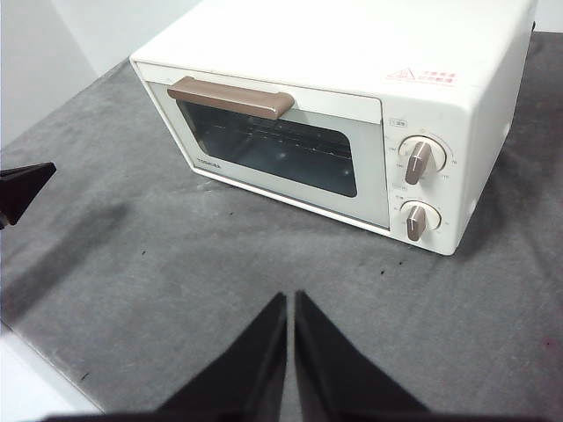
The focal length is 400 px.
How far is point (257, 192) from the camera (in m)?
0.515
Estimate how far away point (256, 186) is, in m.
0.513
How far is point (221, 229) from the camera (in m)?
0.512
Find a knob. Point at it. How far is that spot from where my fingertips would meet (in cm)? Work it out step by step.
Where the fingertips would meet: pixel (291, 305), depth ≈ 12.3 cm
Knob: pixel (423, 217), depth ≈ 35.5 cm
Forward = object depth − fingertip depth = 35.5 − 12.3 = 23.2 cm
Right of the fingertips ≈ 12.0 cm
Down from the fingertips ≈ -2.3 cm
Straight-line distance = √(forward² + right² + down²) = √(23.2² + 12.0² + (-2.3)²) = 26.2 cm
